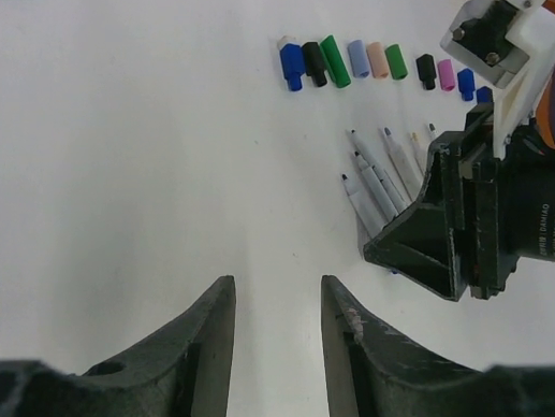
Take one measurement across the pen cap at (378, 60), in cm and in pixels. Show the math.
Actual size ≈ 3.5 cm
Opposite edges: (373, 42), (383, 79)
Size in pixels = √((383 − 373)² + (79 − 42)²) = 38 px
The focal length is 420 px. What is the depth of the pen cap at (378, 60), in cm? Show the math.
Depth = focal length × actual size / size in pixels = 420 × 3.5 / 38 = 38.7 cm
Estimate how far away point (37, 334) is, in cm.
19.8
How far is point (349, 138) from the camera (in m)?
0.336
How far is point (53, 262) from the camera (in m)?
0.208
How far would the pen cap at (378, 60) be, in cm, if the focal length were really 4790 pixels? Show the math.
Depth = focal length × actual size / size in pixels = 4790 × 3.5 / 38 = 441.2 cm
